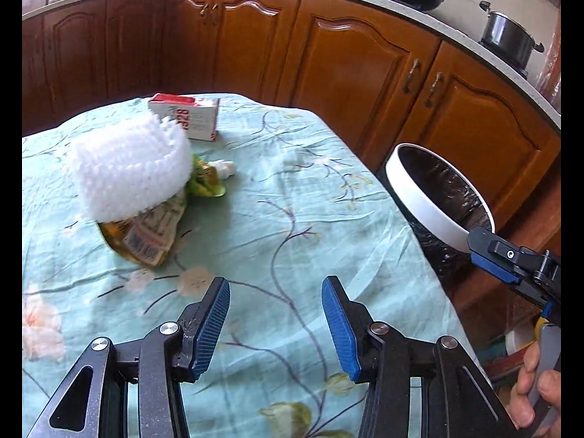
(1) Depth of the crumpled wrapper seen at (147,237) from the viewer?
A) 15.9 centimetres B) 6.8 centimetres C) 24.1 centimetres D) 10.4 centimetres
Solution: A)
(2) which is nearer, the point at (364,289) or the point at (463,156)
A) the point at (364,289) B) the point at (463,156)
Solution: A)
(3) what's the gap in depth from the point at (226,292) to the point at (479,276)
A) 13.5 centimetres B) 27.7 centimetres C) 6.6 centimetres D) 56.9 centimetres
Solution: D)
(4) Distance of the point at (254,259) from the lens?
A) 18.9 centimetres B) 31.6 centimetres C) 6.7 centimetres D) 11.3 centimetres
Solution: A)
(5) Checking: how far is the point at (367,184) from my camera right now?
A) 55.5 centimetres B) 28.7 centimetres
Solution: B)
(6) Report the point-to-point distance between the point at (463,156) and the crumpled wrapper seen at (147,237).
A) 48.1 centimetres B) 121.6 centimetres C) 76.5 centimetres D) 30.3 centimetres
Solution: C)
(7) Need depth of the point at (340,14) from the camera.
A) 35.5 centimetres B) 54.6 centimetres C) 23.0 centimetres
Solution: B)
